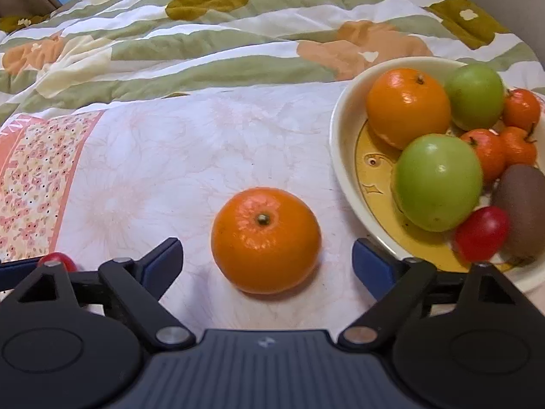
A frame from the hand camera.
### If this photo were mirrored by mistake, on which side of the orange located at 264,235 would the tomato located at 480,237 appear, left or right?
Left

### Which half of the frame is the worse place to drop a tool that must not touch the tomato located at 480,237, right or left?
Right

